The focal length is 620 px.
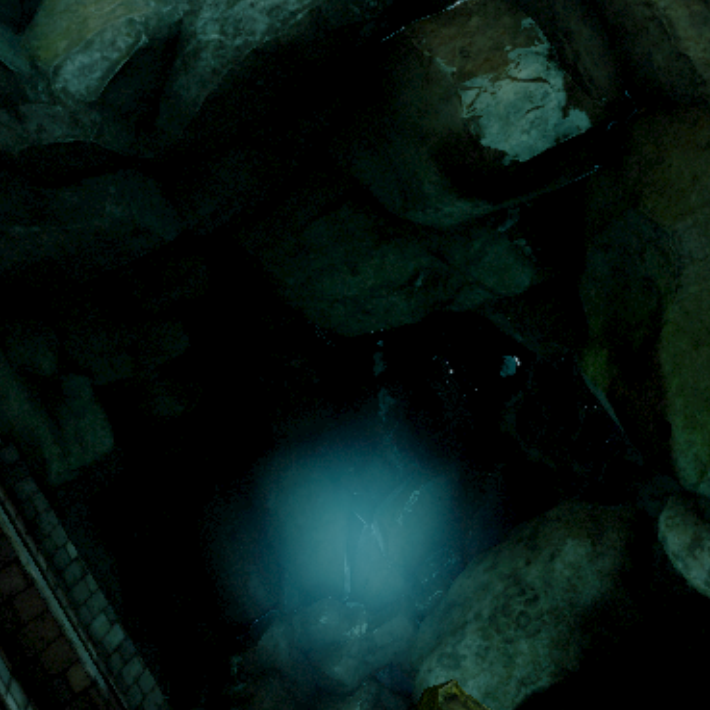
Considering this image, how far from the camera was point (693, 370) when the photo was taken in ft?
28.6

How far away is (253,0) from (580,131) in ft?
16.8

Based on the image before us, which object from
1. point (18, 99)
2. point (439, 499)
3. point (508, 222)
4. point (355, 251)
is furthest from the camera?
point (439, 499)

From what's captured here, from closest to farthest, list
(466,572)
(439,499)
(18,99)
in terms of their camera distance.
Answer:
(18,99) → (466,572) → (439,499)

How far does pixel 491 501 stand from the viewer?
23.0m

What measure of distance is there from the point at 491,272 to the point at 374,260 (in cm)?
263

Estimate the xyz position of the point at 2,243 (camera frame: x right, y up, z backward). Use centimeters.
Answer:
(-562, 183, -977)

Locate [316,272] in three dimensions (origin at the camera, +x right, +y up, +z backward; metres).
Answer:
(-0.87, 1.96, -13.97)

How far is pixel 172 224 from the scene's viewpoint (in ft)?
34.4

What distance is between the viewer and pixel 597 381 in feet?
35.0

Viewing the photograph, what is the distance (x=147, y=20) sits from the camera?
8137 mm

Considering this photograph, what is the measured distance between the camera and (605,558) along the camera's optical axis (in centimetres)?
1338

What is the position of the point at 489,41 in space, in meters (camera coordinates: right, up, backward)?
(1.96, 4.55, -8.26)

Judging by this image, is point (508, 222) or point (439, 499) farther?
point (439, 499)

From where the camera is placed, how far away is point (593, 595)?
13.1 meters

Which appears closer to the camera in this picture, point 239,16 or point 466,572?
point 239,16

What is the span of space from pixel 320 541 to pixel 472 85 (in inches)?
684

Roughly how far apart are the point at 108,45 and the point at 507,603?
42.0ft

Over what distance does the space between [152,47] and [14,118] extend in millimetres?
2213

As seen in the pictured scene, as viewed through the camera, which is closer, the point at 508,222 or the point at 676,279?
the point at 676,279

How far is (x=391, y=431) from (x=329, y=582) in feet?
17.7

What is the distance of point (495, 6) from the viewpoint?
827 cm

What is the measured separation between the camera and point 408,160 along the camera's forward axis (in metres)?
10.3
